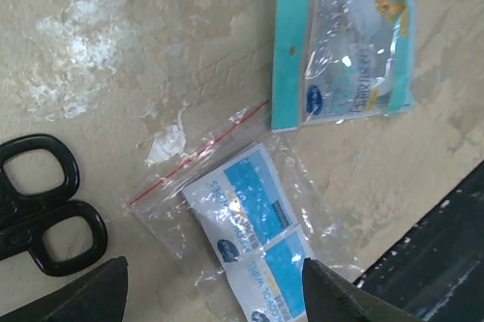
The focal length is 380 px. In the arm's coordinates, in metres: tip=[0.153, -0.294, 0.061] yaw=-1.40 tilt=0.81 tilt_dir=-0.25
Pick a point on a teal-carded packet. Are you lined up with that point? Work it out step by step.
Teal-carded packet: pixel (345, 47)
Where the gripper would land, going straight down: (179, 243)
Gap right in the picture ≈ 0.087 m
Gap up in the picture ≈ 0.103 m
Picture right, in the arm's axes = (cos(yaw), sin(yaw)) = (cos(-1.40), sin(-1.40)) = (0.170, -0.985)
Picture up, in the arm's axes = (-sin(yaw), cos(yaw)) = (0.985, 0.170)
Move = gap right · picture right + gap up · picture up = 0.087 · (0.170, -0.985) + 0.103 · (0.985, 0.170) = (0.116, -0.068) m
Goal = tip + move = (0.153, -0.294) + (0.116, -0.068) = (0.269, -0.362) m
Length of the move = √(0.116² + (-0.068)²) = 0.134 m
Lined up (within 0.02 m)? 0.134 ≥ 0.02, so no
